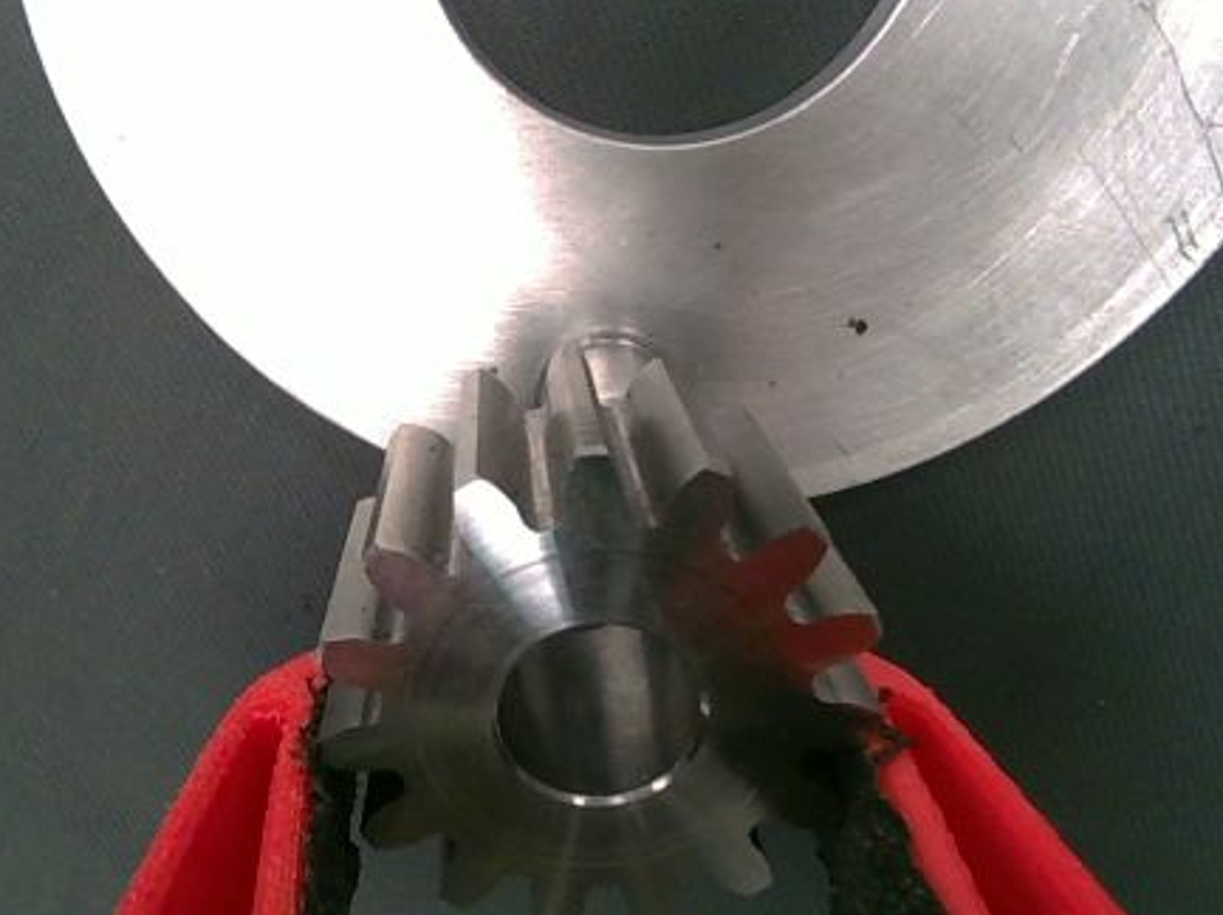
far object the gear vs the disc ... the disc
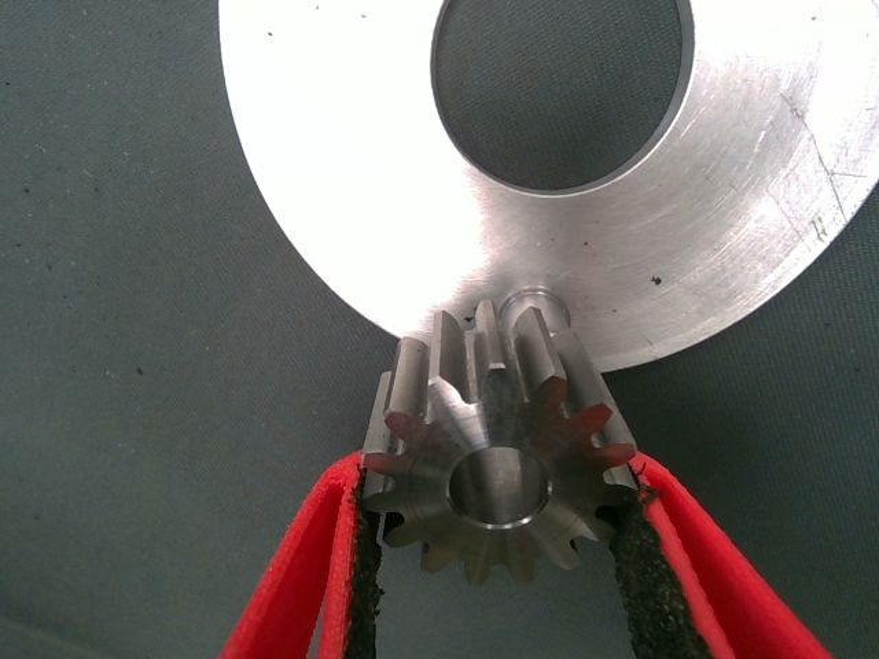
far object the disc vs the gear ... the disc
